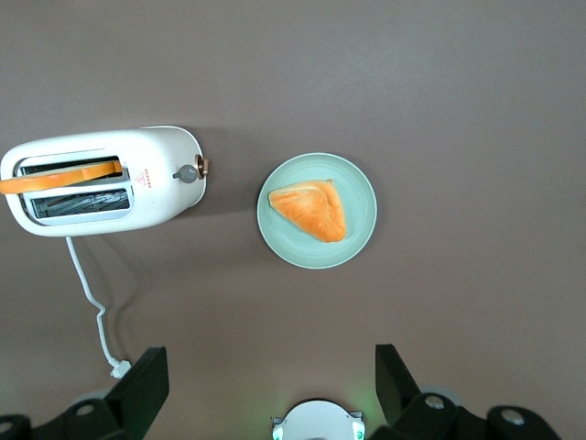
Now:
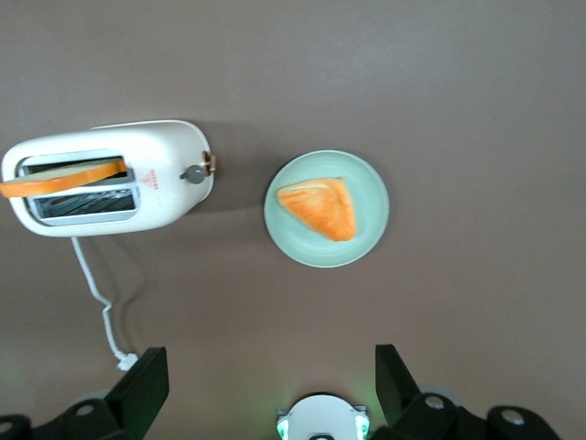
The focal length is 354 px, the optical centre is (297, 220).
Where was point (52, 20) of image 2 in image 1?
[53, 33]
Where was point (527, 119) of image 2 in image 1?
[508, 121]
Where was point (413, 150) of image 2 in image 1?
[399, 153]
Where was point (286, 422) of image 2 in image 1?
[281, 430]
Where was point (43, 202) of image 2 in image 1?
[40, 203]
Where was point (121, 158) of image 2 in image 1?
[116, 158]
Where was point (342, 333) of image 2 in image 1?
[336, 336]
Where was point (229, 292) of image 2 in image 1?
[222, 296]
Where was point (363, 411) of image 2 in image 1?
[358, 417]
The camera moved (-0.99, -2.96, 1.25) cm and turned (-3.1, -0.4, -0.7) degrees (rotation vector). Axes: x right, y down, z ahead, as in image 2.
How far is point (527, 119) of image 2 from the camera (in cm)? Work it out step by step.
Same point in image 1: (508, 121)
Lens distortion: small
Corrected for the turn = (508, 121) rotated by (3.1, 0.4, 0.7) degrees = (516, 102)
Parallax in y = 102 - 119 = -17 px
Pixels from centre = 102 - 220 = -118 px
Depth = (focal length * move down - pixels from centre * move ahead) / parallax = (354 * (-2.96) - (-118) * 1.25) / (-17) = (-1047.84 - (-147.5)) / (-17) = -900.34 / (-17) = 53.0 cm
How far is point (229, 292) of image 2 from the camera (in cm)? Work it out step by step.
Same point in image 1: (222, 296)
Lens distortion: small
Corrected for the turn = (222, 296) rotated by (3.1, 0.4, 0.7) degrees = (225, 275)
Parallax in y = 275 - 292 = -17 px
Pixels from centre = 275 - 220 = 55 px
Depth = (focal length * move down - pixels from centre * move ahead) / parallax = (354 * (-2.96) - 55 * 1.25) / (-17) = (-1047.84 - 68.75) / (-17) = -1116.59 / (-17) = 65.7 cm
